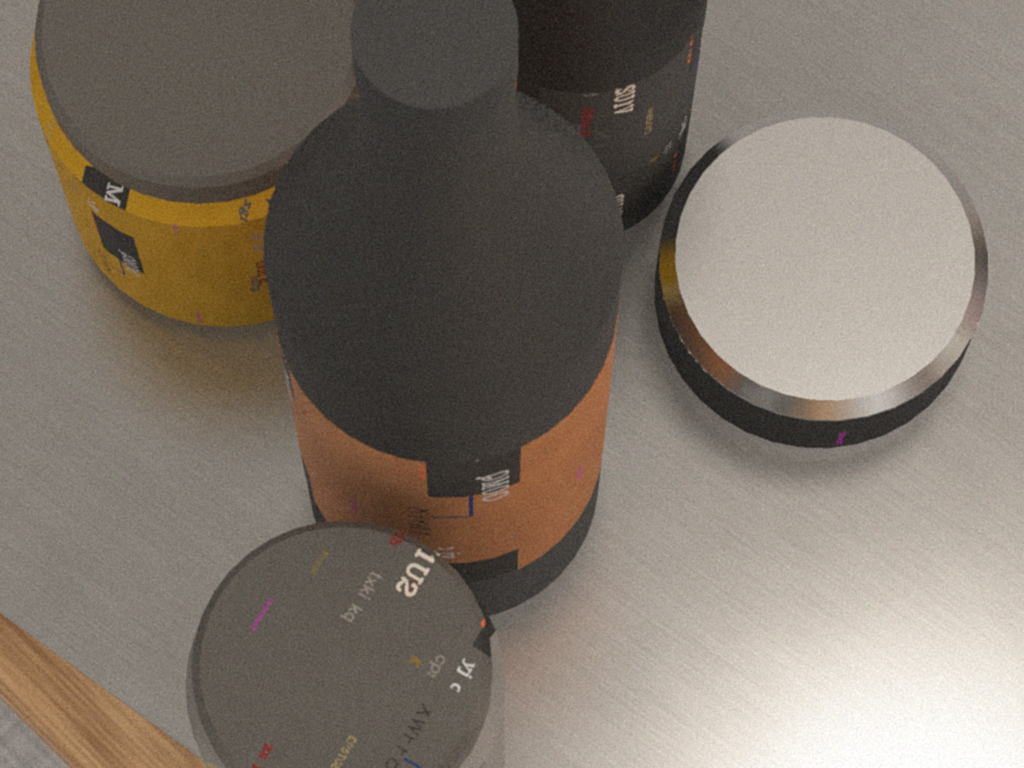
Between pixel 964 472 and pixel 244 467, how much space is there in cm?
18.9

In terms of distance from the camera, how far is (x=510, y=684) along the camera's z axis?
886mm

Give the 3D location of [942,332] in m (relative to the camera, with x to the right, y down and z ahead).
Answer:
(0.110, -0.013, 0.877)

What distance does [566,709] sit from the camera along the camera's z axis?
0.884m

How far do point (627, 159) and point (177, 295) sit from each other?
0.399 ft

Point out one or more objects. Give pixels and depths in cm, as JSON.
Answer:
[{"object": "can", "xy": [819, 278], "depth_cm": 88.1}]

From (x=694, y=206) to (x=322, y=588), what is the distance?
186 millimetres

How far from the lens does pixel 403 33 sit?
613 mm

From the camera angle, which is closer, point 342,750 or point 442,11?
point 442,11

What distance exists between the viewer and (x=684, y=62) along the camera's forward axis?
0.834 m

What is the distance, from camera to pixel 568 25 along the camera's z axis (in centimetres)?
79.3

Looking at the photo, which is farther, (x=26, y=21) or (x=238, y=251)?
(x=26, y=21)

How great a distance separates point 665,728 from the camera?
34.74 inches

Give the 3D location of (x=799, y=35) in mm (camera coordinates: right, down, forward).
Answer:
(78, -95, 939)

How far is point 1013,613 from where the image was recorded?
0.892 m

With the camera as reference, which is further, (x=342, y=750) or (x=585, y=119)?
(x=585, y=119)

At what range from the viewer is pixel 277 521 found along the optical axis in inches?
35.35

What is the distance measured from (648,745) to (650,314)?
11.6cm
